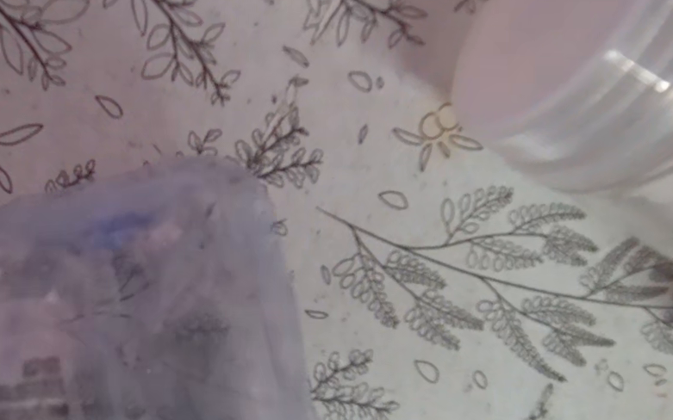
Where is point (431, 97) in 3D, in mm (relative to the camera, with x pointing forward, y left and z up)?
(130, -17, 21)

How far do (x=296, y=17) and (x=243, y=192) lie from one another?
3.3 centimetres

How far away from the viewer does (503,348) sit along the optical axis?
5.65 inches

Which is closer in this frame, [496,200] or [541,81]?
[541,81]

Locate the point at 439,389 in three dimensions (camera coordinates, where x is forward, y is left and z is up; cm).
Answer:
(13.8, -2.1, -3.8)

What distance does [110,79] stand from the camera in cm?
10.2

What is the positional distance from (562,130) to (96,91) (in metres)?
0.07

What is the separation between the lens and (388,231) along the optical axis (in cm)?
12.9

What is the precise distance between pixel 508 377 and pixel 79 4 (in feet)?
0.39

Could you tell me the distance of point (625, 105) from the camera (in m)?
0.09

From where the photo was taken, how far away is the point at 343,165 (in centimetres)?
12.3

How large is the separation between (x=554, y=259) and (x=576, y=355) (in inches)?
0.89

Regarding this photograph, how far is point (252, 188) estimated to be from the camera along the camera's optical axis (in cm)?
11.5

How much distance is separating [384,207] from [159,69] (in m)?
0.05

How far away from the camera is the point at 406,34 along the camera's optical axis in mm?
126

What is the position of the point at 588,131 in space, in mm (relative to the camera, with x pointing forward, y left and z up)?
(94, -32, 9)

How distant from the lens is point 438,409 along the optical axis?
0.14 m

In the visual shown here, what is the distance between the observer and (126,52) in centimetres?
10.3

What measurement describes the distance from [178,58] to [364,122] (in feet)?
0.13

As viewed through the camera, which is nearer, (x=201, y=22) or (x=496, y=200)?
(x=201, y=22)
